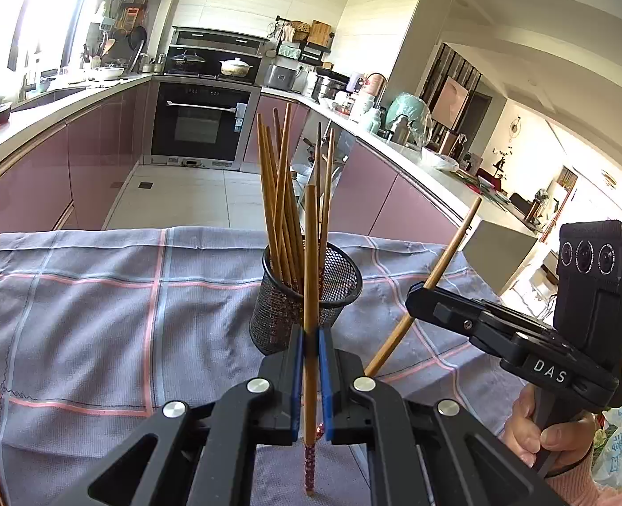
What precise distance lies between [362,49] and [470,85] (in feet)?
7.693

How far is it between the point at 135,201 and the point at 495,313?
190.2 cm

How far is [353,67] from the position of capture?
1837 millimetres

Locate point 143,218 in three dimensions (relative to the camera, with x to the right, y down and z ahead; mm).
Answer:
(-1008, -215, 1419)

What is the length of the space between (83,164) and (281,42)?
7.000ft

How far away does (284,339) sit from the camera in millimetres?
236

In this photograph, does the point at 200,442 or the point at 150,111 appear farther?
the point at 150,111

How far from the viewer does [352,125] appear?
130.7cm

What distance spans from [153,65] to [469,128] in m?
4.171

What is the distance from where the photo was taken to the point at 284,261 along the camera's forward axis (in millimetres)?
238

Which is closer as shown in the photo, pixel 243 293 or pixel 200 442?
pixel 200 442

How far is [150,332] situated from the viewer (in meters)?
0.217

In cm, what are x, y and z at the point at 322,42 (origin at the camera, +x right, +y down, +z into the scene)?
(11.9, -207.8, 210.4)

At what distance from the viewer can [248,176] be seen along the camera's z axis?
2.284 metres

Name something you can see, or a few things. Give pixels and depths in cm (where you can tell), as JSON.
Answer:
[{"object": "tiled kitchen floor", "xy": [183, 197], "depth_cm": 172.7}, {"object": "grey checked tablecloth", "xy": [85, 313], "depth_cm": 19.9}, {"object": "black mesh cup", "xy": [277, 317]}]

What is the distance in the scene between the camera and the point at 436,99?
289.2 cm

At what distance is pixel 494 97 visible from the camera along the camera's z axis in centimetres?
310.9

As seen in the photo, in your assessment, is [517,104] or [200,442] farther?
[517,104]
